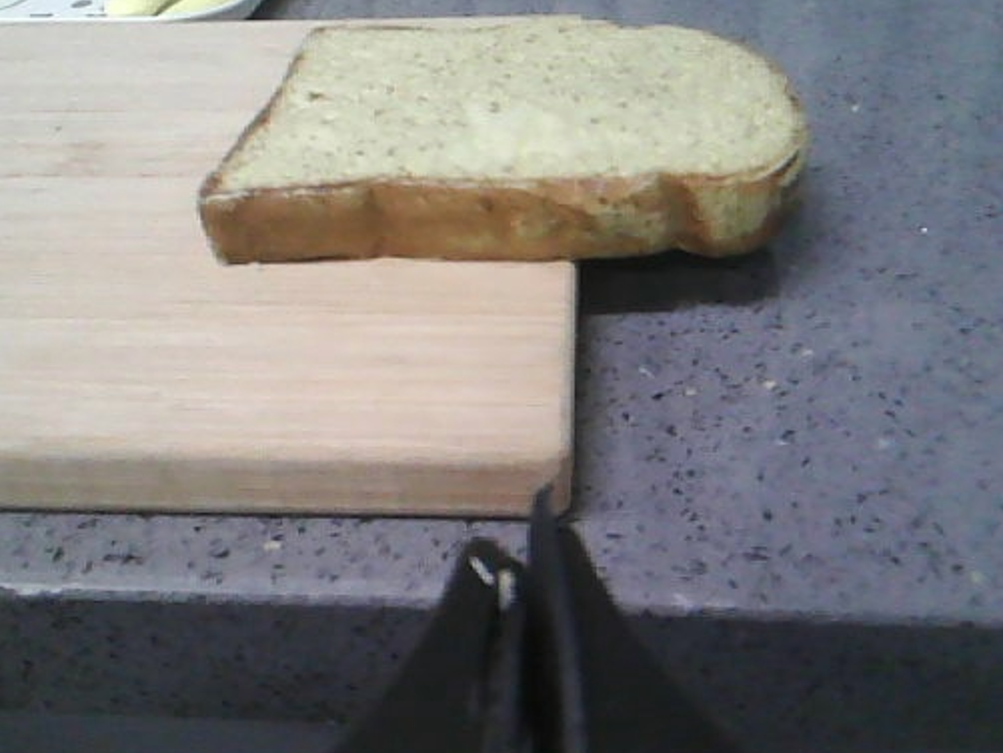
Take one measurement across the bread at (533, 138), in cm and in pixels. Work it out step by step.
Physical size ≈ 14.0 cm
Edge pixels: (238, 141), (805, 137)
Apparent size = √((805 − 238)² + (141 − 137)²) = 567 px
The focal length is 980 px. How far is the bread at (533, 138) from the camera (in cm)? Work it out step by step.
Depth = focal length × physical size / apparent size = 980 × 14.0 / 567 = 24.2 cm
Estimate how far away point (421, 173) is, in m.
0.231
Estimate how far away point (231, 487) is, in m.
0.186
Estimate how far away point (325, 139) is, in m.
0.249
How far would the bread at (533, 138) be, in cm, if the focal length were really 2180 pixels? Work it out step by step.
Depth = focal length × physical size / apparent size = 2180 × 14.0 / 567 = 53.8 cm
